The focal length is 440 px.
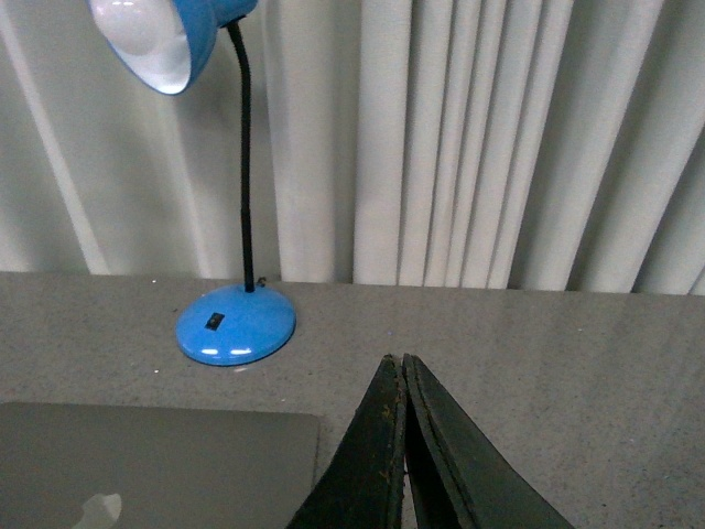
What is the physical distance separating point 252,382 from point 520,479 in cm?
41.6

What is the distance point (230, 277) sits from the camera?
62.7 centimetres

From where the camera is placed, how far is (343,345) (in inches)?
19.78

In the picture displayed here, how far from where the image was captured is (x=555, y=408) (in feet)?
1.406

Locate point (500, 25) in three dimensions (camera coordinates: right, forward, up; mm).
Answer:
(143, 423, 238)

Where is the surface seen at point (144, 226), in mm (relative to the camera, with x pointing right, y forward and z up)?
(-301, 629, 63)

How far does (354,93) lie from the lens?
50.9 cm

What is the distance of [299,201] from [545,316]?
34.3cm

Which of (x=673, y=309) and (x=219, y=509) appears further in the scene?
(x=673, y=309)

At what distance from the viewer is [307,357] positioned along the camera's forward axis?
48.6 cm

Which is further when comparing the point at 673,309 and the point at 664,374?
the point at 673,309

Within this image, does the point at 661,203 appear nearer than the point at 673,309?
Yes

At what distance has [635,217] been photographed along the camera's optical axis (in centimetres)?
54.0

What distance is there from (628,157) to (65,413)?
2.189 feet

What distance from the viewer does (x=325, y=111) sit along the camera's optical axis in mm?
494

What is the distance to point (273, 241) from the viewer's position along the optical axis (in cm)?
60.7

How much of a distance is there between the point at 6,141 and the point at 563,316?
2.438 ft

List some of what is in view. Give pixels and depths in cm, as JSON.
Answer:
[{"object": "laptop lid", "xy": [154, 463], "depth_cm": 36.3}]
